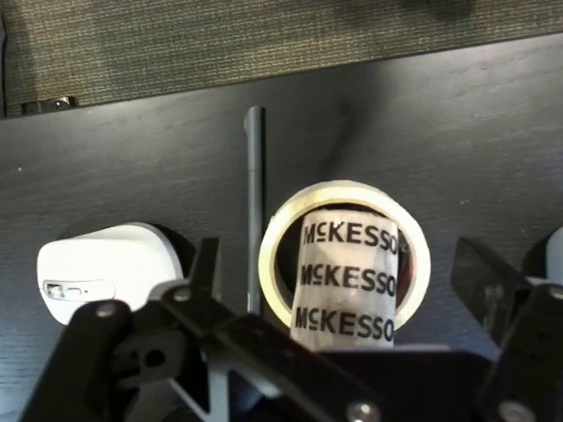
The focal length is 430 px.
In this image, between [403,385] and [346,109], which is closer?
[403,385]

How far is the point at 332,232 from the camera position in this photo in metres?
0.22

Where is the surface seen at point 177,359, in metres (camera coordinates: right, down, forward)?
(-0.028, 0.040, 0.115)

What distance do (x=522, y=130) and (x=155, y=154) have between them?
0.716 ft

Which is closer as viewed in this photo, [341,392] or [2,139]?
[341,392]

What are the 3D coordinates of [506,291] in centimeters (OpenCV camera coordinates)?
(6.7, 2.4, 13.1)

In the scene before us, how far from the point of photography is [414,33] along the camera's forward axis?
0.92 metres

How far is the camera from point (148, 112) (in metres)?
0.27

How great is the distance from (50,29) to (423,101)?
102.1 centimetres

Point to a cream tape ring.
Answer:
(270, 258)

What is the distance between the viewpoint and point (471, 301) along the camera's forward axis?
15.2 centimetres

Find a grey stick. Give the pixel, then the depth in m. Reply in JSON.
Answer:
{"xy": [255, 193], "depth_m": 0.265}

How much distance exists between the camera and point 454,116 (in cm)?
25.3

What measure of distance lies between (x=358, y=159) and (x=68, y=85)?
961 mm

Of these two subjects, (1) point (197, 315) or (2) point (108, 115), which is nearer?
(1) point (197, 315)

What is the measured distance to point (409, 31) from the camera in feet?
3.03

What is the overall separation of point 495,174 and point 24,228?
0.996ft

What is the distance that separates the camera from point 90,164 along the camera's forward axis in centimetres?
27.6

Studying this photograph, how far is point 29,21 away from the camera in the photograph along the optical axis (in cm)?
97.9
